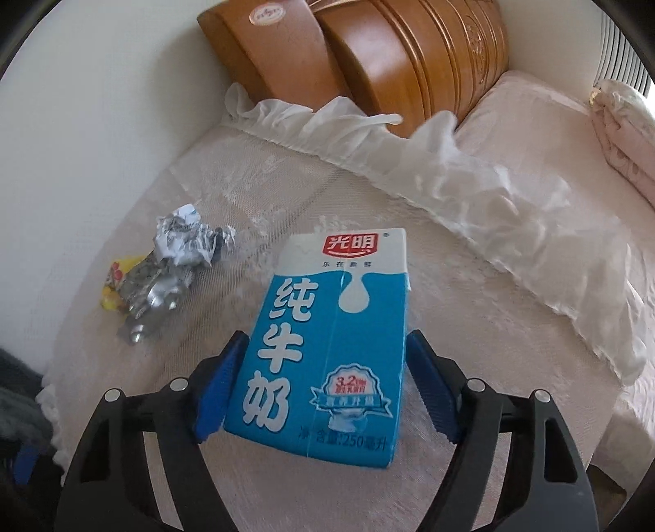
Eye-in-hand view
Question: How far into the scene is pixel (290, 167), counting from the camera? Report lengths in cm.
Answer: I'd say 22.1 cm.

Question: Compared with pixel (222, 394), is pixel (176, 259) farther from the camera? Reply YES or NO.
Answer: YES

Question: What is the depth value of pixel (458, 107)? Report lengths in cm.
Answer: Roughly 54.4 cm.

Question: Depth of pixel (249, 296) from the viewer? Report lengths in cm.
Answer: Pixel (249, 296) sits about 17.2 cm away.

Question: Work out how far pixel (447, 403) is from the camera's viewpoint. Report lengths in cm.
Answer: Roughly 6.7 cm.

